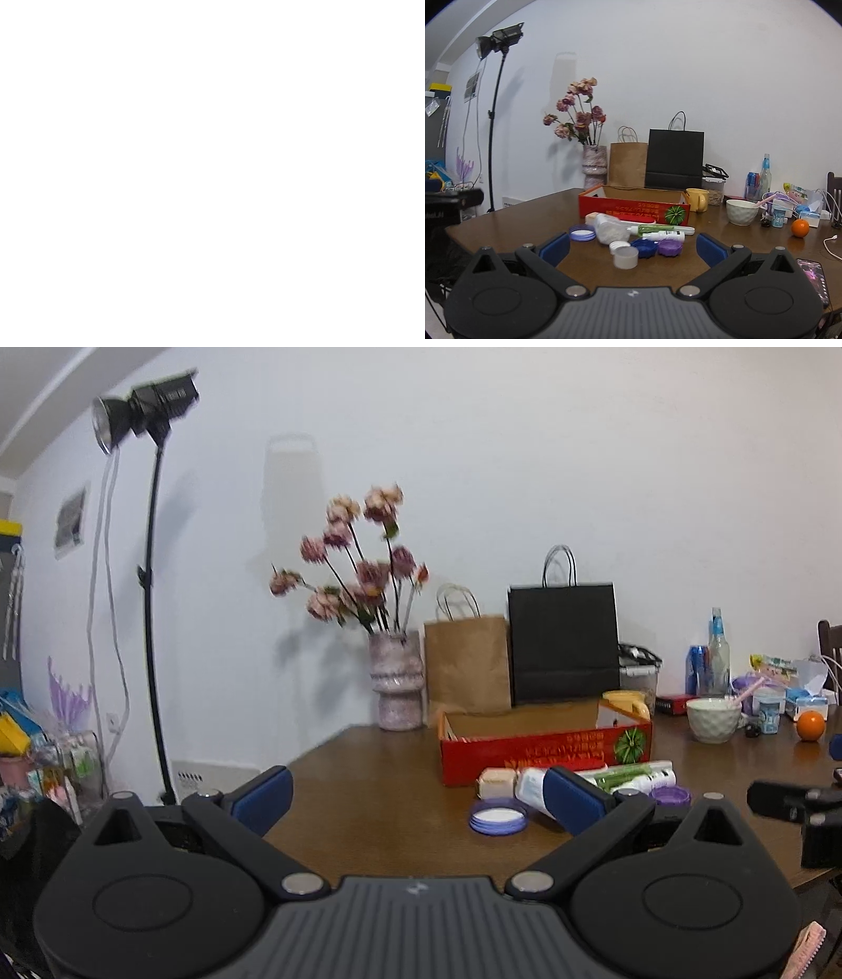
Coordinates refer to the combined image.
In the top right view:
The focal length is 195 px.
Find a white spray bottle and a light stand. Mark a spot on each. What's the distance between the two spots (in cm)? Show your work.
White spray bottle: pixel (666, 236), depth: about 42.0 cm
Light stand: pixel (491, 123), depth: about 83.6 cm
Difference in the image plane: about 100.0 cm
Depth difference = 83.6 - 42.0 = 41.6 cm
Distance = sqrt(difference in the image plane^2 + depth difference^2) = sqrt(100.0^2 + 41.6^2) = 108.3 cm
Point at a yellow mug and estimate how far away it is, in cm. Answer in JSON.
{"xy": [697, 199], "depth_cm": 69.5}
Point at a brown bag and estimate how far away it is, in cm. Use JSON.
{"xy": [628, 164], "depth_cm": 94.0}
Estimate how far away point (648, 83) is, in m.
0.913
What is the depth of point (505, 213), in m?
0.538
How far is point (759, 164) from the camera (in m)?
0.825
